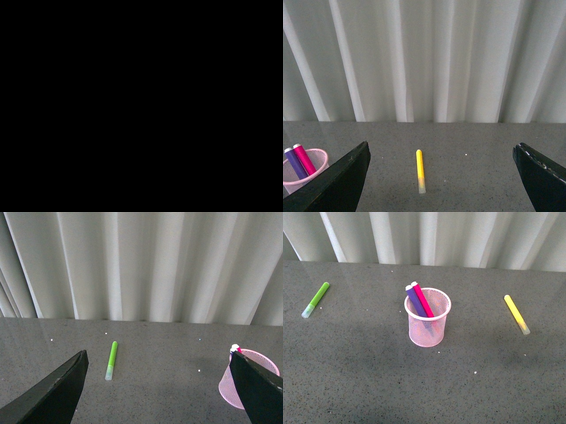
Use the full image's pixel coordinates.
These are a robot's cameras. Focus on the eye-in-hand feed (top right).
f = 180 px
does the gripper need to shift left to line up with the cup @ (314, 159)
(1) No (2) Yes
2

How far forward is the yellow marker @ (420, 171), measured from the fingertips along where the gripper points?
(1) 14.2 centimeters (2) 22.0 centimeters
2

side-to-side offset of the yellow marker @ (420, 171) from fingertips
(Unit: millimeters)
18 millimeters to the left.

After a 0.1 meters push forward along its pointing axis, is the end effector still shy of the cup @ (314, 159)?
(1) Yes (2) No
1

